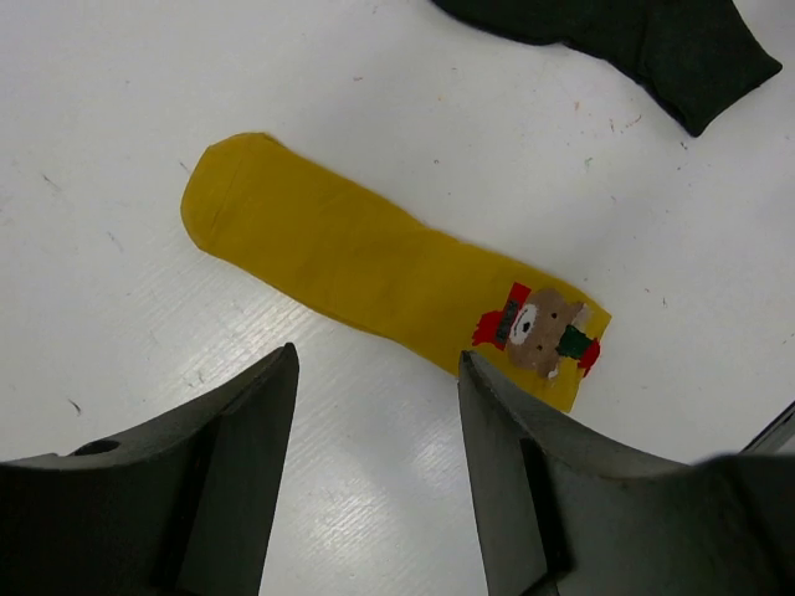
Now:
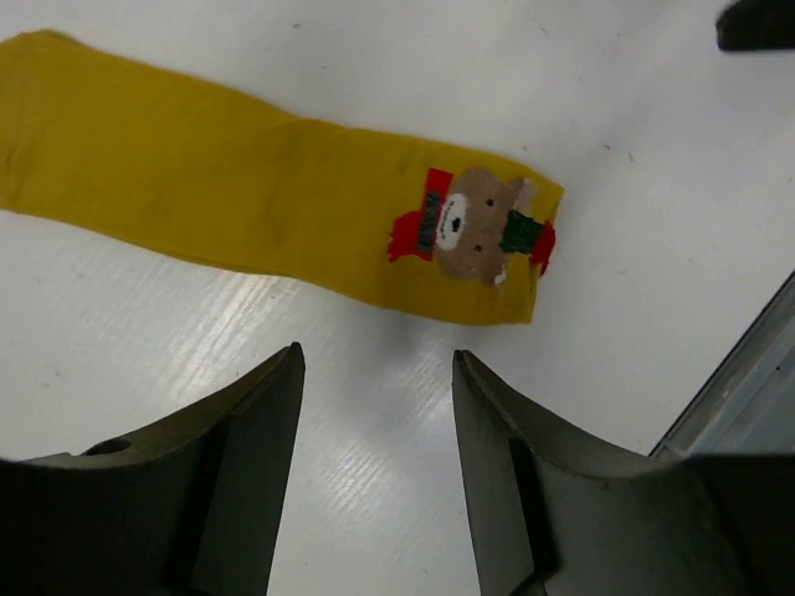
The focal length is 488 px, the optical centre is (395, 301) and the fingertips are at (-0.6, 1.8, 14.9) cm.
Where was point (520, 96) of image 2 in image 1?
[588, 241]
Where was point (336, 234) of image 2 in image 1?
[436, 316]
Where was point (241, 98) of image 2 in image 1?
[387, 205]
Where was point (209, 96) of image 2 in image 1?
[365, 199]
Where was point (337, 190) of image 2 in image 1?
[444, 285]
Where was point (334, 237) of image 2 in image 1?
[435, 319]
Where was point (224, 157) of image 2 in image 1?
[366, 244]
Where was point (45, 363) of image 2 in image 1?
[193, 368]
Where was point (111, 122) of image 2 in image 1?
[291, 204]
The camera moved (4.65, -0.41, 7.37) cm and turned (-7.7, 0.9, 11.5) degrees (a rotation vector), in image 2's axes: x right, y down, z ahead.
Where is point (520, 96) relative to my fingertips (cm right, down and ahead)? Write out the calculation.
In image 1: (588, 241)
Lens distortion: small
With the camera's turn undone = (588, 241) rotated by (7.7, -0.9, -11.5) degrees = (562, 136)
Disparity in x = 562 - 520 = 42 px
Pixels from centre = 562 - 395 = 167 px
Depth = (focal length · move right - pixels from centre · move ahead) / disparity = (488 · 4.65 - 167 · 7.37) / 42 = (2269.2 - 1230.79) / 42 = 1038.41 / 42 = 24.7 cm
Right of the camera = (x - centre x) · depth / focal length = (520 - 395) · 24.7 / 488 = 6.3 cm
Down from the camera = (y - centre y) · depth / focal length = (96 - 301) · 24.7 / 488 = -10.4 cm
From the fingertips = (right, down, depth) - fingertips = (6.3, -10.4, 24.7) - (-0.6, 1.8, 14.9) = (6.9, -12.2, 9.8) cm
Between the fingers? no
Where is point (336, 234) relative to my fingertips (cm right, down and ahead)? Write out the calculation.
In image 1: (436, 316)
Lens distortion: small
With the camera's turn undone = (436, 316) rotated by (7.7, -0.9, -11.5) degrees = (424, 243)
Disparity in x = 424 - 336 = 88 px
Pixels from centre = 424 - 395 = 29 px
Depth = (focal length · move right - pixels from centre · move ahead) / disparity = (488 · 4.65 - 29 · 7.37) / 88 = (2269.2 - 213.73) / 88 = 2055.47 / 88 = 23.4 cm
Right of the camera = (x - centre x) · depth / focal length = (336 - 395) · 23.4 / 488 = -2.8 cm
Down from the camera = (y - centre y) · depth / focal length = (234 - 301) · 23.4 / 488 = -3.2 cm
From the fingertips = (right, down, depth) - fingertips = (-2.8, -3.2, 23.4) - (-0.6, 1.8, 14.9) = (-2.2, -5.0, 8.5) cm
Between the fingers? no
